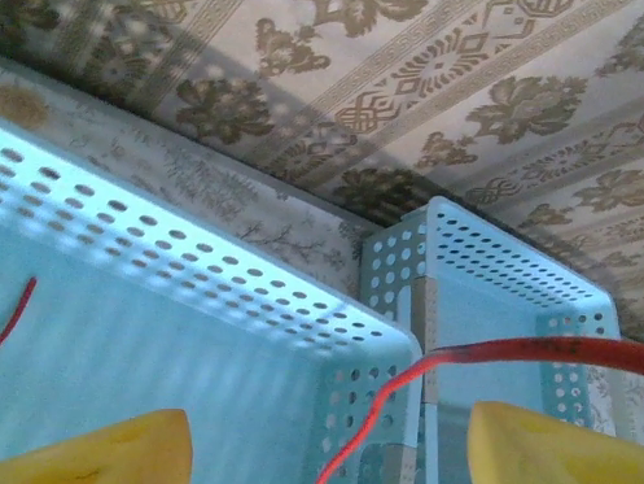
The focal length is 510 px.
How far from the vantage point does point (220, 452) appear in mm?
290

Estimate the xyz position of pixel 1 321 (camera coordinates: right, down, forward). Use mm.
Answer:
(-153, 38, 239)

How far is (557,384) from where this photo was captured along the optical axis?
0.516 m

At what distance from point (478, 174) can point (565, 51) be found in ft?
0.416

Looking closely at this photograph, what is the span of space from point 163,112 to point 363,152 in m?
0.143

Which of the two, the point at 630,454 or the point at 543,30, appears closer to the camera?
the point at 630,454

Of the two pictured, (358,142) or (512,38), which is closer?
(512,38)

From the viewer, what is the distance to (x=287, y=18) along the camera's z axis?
26.6 cm

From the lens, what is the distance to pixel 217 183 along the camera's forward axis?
13.55 inches

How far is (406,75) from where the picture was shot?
11.75 inches

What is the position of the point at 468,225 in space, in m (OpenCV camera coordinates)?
(0.112, -0.013, 0.388)

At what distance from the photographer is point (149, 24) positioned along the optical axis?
0.898 feet

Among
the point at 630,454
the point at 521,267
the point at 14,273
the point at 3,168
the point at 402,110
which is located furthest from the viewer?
the point at 521,267

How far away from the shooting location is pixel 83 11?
0.879 ft

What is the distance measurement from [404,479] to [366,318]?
0.088 metres

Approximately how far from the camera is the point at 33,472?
0.231 feet

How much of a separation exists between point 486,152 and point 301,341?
0.616 ft

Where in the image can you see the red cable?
(485, 352)
